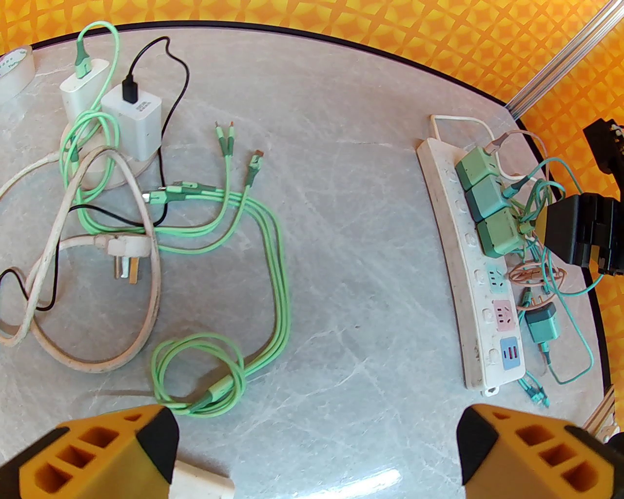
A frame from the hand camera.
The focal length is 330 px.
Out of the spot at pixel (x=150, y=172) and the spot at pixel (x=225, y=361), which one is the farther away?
The spot at pixel (x=150, y=172)
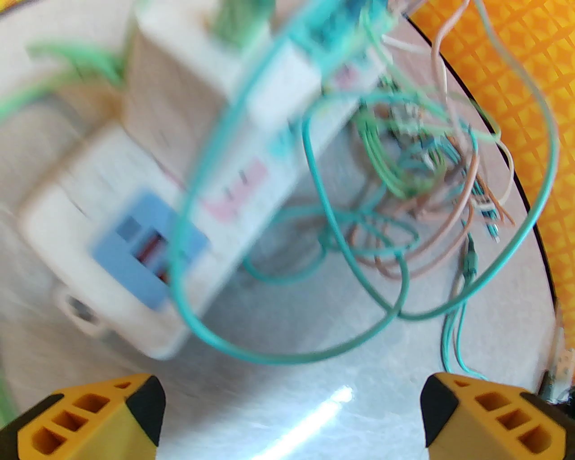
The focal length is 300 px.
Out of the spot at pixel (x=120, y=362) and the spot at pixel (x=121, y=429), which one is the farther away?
The spot at pixel (x=120, y=362)
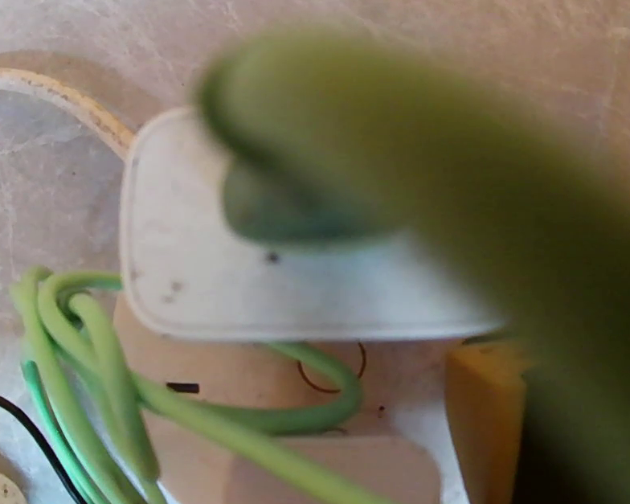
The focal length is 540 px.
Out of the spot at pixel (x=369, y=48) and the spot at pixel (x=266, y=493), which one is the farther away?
The spot at pixel (x=369, y=48)
